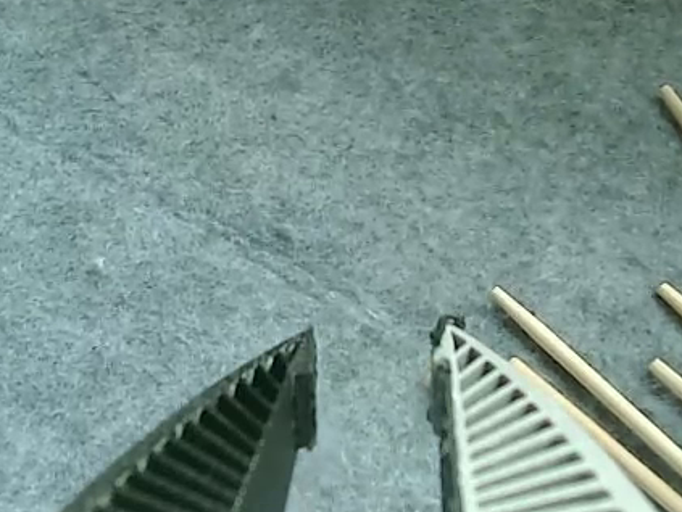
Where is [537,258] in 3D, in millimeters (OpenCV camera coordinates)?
(66, 1, 244)

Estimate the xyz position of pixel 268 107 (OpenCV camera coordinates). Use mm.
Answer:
(-27, -55, 267)

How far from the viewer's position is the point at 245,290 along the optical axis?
233 millimetres

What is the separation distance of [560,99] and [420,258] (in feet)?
0.29

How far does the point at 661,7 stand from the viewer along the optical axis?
30.2 centimetres

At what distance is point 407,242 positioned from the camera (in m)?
0.24

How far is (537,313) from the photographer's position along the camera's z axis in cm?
23.5

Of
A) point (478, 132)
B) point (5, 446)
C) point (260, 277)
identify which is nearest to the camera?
point (5, 446)

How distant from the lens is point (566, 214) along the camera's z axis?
25.3 centimetres

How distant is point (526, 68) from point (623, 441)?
14.4 cm

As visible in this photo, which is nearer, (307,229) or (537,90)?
(307,229)

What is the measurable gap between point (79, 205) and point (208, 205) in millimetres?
43

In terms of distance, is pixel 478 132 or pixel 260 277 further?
pixel 478 132

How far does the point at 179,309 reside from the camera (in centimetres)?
22.9

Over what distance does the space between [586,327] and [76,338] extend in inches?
6.28

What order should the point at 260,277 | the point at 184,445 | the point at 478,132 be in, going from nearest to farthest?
the point at 184,445 < the point at 260,277 < the point at 478,132

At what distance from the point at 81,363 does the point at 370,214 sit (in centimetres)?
10.4

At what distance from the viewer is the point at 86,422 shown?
21.1 centimetres

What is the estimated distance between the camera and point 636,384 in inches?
8.90

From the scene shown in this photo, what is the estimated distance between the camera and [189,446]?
3.96 inches

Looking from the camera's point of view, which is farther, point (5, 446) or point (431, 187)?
point (431, 187)

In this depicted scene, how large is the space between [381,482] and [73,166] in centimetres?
14.7

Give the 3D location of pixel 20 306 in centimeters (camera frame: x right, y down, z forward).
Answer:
(-9.9, 1.6, 22.6)
